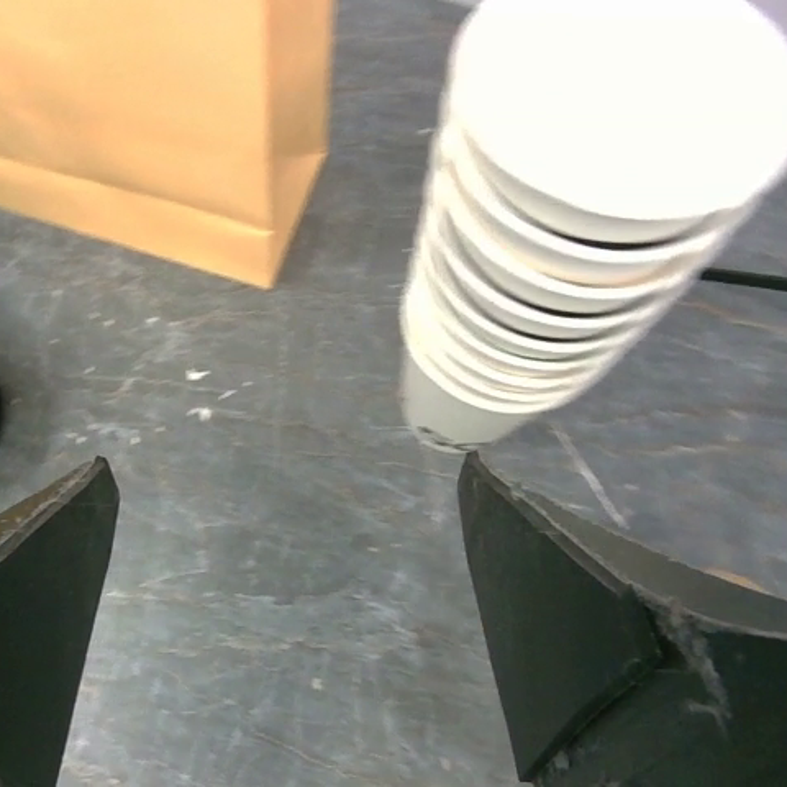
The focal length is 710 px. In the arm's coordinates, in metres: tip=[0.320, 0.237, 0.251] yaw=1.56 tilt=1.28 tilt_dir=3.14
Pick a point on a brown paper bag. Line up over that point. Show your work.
Brown paper bag: at (120, 113)
Where the gripper would land: (293, 604)
Error right in the picture ≈ -0.082 m
Error up in the picture ≈ 0.211 m
Picture right, in the arm's axes = (cos(yaw), sin(yaw)) = (cos(1.56), sin(1.56)) = (0.011, 1.000)
Picture up, in the arm's axes = (-sin(yaw), cos(yaw)) = (-1.000, 0.011)
Move = error right * picture right + error up * picture up = -0.082 * (0.011, 1.000) + 0.211 * (-1.000, 0.011) = (-0.212, -0.080) m
New position = tip + move = (0.320, 0.237) + (-0.212, -0.080) = (0.108, 0.157) m
Distance to move = sqrt((-0.212)^2 + (-0.080)^2) = 0.227 m
Lined up to begin with (within 0.02 m)? 0.227 >= 0.02, so no
